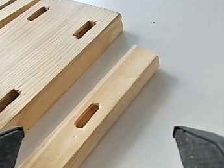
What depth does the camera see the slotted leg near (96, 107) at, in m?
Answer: about 0.186m
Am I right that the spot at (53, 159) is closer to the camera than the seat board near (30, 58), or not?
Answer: yes
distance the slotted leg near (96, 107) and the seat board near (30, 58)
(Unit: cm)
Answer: about 10.3cm
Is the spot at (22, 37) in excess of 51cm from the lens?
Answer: no
